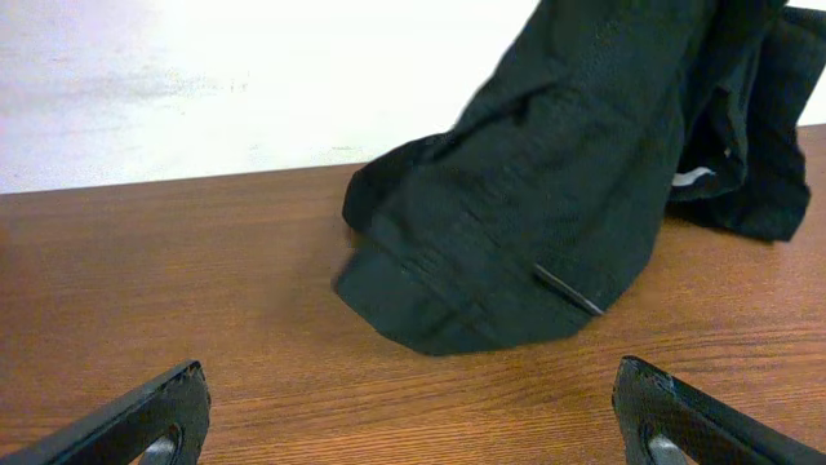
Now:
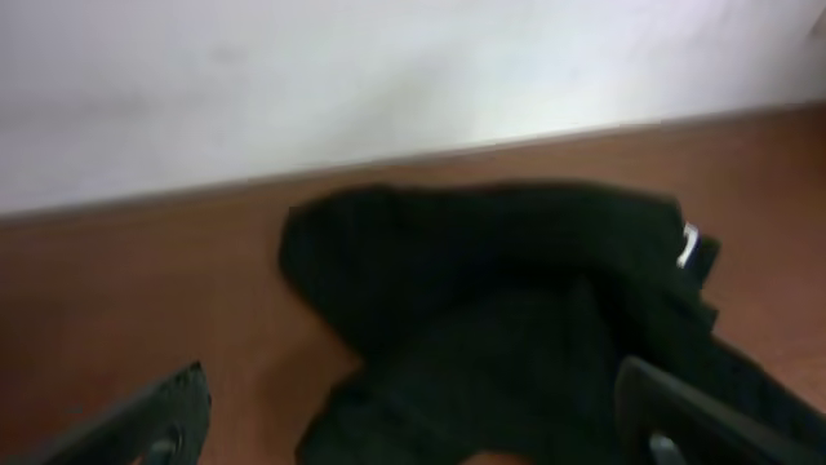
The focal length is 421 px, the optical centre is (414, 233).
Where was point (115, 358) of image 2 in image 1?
[193, 274]
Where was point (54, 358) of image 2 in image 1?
[145, 271]
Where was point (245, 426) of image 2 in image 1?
[300, 332]
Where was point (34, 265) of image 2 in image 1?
[145, 212]
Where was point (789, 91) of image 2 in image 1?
out of view
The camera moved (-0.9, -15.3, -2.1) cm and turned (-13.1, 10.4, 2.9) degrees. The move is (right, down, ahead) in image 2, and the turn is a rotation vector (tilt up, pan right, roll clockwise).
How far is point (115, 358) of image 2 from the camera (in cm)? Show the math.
Match in image 1: (193, 274)
Lens distortion: small
Corrected for the turn = (193, 274) rotated by (13.1, -10.4, -2.9) degrees = (84, 191)
Disparity in y = 191 - 358 = -167 px
Pixels from centre = 191 - 233 = -42 px
Depth = (focal length · move down - pixels from centre · move ahead) / disparity = (421 · (-15.3) - (-42) · (-2.1)) / (-167) = (-6441.3 - 88.2) / (-167) = -6529.5 / (-167) = 39.1 cm
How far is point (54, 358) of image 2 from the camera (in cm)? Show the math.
Match in image 1: (145, 271)
Lens distortion: small
Corrected for the turn = (145, 271) rotated by (13.1, -10.4, -2.9) degrees = (21, 190)
Disparity in y = 190 - 358 = -168 px
Pixels from centre = 190 - 233 = -43 px
Depth = (focal length · move down - pixels from centre · move ahead) / disparity = (421 · (-15.3) - (-43) · (-2.1)) / (-168) = (-6441.3 - 90.3) / (-168) = -6531.6 / (-168) = 38.9 cm
